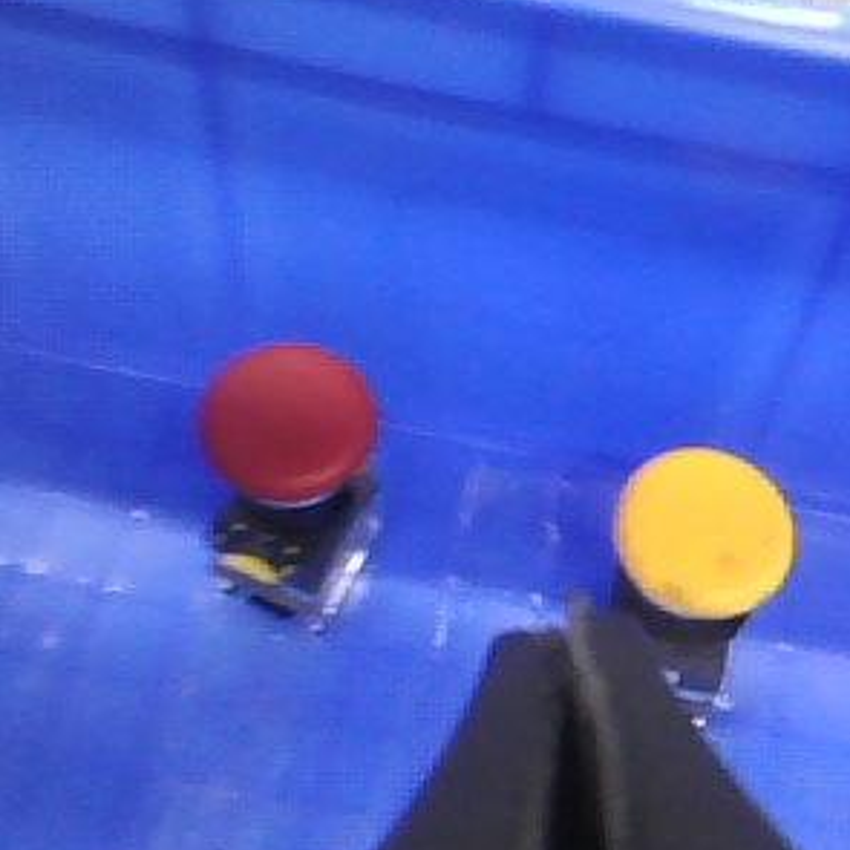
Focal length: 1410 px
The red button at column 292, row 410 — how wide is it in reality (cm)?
3.6 cm
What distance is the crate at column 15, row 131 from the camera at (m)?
0.310 m
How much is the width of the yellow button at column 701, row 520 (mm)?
37 mm
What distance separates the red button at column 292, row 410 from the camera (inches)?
11.7 in
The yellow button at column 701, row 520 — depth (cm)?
29.2 cm
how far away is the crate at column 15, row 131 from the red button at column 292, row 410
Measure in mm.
88 mm
